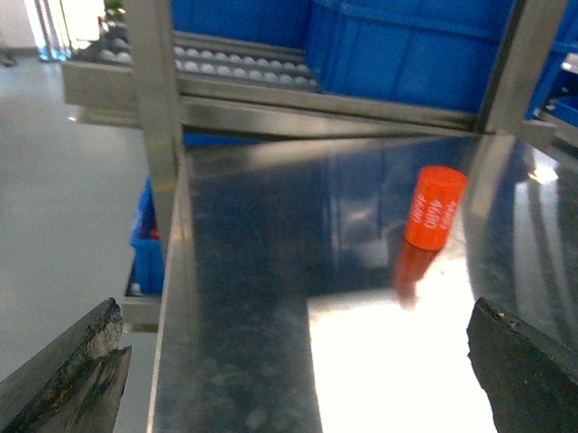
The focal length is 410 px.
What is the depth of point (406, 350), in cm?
33.9
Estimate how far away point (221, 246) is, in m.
0.466
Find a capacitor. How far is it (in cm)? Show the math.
Pixel: (433, 208)
Edge pixels: (420, 248), (446, 166)
Apparent size = √((446 − 420)² + (248 − 166)²) = 86 px
Actual size ≈ 9.4 cm
Distance from the camera = focal length × actual size ÷ apparent size = 410 × 9.4 ÷ 86 = 44.8 cm
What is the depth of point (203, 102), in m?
0.697
